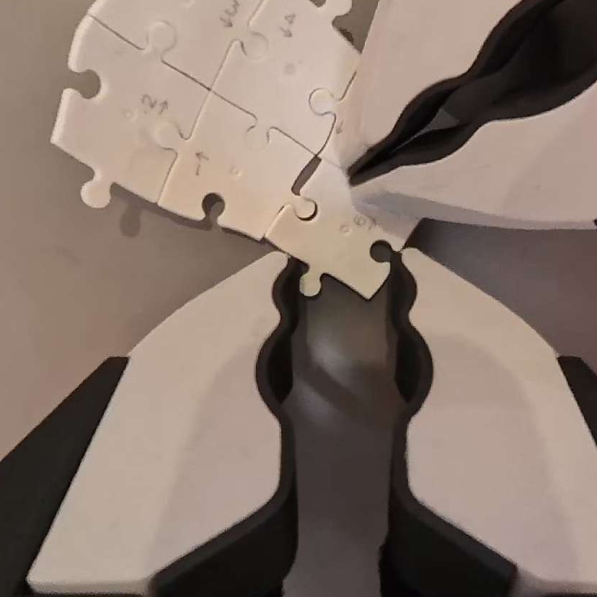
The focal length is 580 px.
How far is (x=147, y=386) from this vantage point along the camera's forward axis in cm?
9.1

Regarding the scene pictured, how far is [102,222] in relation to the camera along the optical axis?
14.4 cm

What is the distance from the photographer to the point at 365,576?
165 mm

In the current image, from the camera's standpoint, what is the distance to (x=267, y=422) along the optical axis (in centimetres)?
8.2

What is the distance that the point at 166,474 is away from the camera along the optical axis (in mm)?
76

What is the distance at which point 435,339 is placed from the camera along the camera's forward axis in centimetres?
9.6

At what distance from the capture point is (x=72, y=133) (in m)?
0.120

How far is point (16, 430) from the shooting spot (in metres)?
0.153

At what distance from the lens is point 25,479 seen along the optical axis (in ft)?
0.253
